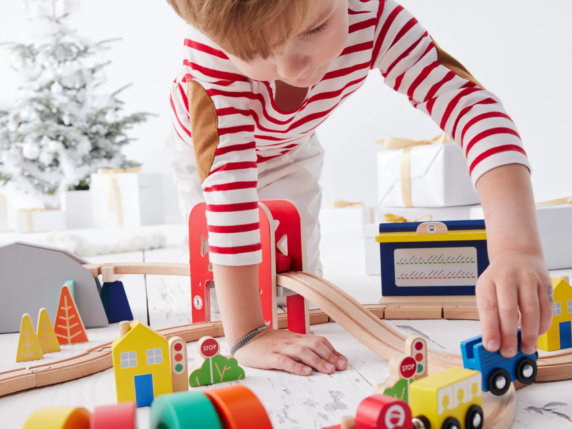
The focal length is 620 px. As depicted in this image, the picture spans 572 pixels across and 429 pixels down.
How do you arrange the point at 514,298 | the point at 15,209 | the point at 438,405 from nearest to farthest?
the point at 438,405 < the point at 514,298 < the point at 15,209

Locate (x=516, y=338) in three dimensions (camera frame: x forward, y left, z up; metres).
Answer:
(0.48, -0.18, -0.10)

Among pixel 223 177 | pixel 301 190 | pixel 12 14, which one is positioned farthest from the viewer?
pixel 12 14

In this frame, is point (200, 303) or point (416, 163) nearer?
point (200, 303)

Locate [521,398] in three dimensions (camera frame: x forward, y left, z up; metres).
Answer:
(0.51, -0.20, -0.15)

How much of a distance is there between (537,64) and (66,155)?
81.2 inches

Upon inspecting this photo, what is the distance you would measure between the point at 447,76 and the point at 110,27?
10.3ft

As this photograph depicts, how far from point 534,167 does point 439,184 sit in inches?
34.8

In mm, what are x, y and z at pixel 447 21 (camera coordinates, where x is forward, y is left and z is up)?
(2544, -670, 804)

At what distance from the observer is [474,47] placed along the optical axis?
240 cm

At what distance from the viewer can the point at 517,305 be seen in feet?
1.61

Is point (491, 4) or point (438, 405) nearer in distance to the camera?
point (438, 405)

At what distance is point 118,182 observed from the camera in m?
2.78

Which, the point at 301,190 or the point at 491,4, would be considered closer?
the point at 301,190

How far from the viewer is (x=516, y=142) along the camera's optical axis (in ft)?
2.00

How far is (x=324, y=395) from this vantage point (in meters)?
0.54

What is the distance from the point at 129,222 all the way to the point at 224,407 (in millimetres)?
2562

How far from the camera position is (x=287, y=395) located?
551 millimetres

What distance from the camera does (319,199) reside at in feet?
4.08

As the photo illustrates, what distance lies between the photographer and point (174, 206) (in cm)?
348

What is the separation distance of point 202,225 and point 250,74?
0.36 metres

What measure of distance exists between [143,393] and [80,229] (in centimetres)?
236

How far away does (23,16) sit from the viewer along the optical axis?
349cm
